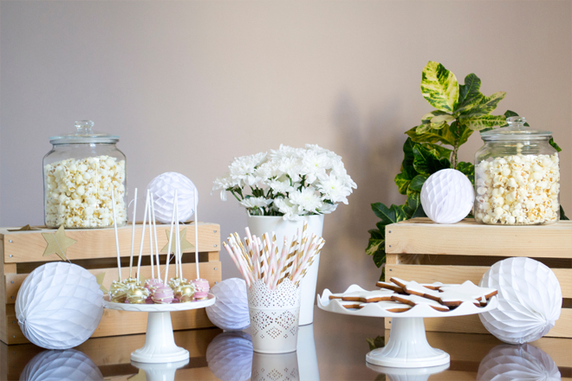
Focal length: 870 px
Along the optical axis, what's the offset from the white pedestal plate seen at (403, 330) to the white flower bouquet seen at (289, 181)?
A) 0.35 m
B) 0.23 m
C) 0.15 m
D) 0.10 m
B) 0.23 m
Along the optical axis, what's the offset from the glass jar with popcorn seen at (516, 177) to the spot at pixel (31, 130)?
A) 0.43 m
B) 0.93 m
A) 0.43 m
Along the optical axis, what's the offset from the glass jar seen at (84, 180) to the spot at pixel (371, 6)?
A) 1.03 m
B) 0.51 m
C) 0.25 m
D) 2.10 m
B) 0.51 m
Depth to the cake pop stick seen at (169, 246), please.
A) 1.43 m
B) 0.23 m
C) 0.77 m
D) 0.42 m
A) 1.43 m
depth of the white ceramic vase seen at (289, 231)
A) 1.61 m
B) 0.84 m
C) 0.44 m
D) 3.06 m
A) 1.61 m
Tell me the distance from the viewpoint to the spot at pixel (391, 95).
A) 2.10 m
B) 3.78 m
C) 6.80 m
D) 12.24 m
A) 2.10 m
